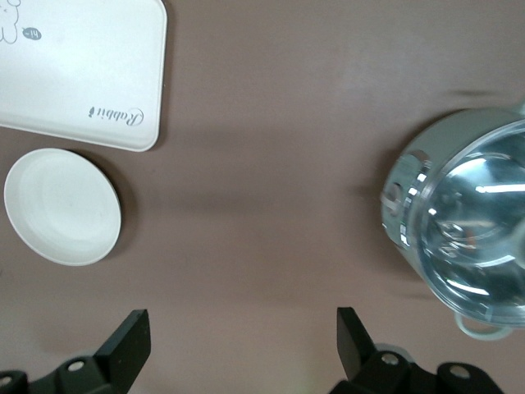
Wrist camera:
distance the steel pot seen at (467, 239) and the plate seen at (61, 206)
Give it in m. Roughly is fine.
0.62 meters.

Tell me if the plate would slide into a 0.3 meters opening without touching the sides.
Yes.

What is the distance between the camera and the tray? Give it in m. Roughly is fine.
0.46 meters.

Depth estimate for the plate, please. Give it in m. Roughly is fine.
0.53 meters.

